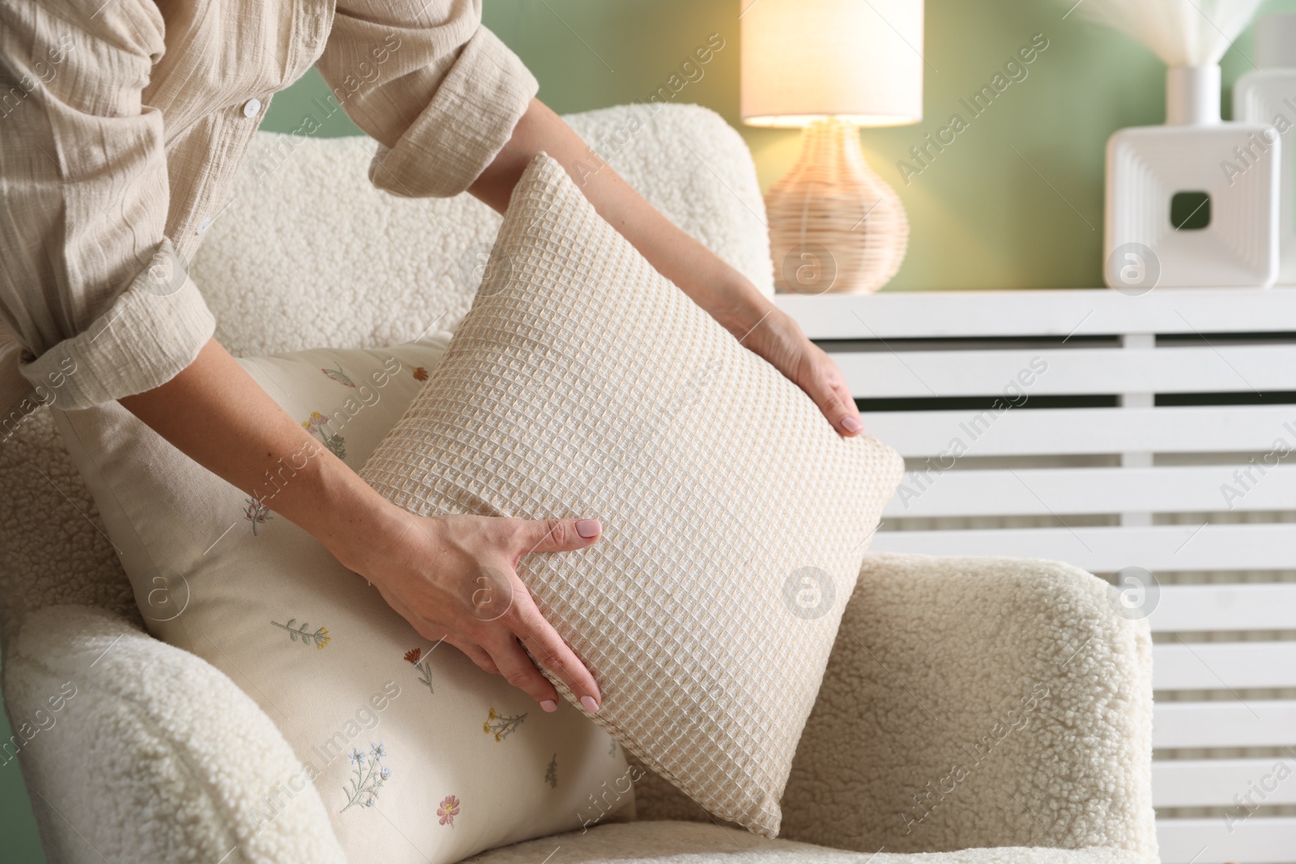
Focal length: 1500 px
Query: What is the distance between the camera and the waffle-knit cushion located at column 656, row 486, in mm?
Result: Approximately 996 millimeters
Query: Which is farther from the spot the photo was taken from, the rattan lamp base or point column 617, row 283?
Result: The rattan lamp base
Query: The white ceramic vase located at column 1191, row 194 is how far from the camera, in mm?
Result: Approximately 1806 millimeters
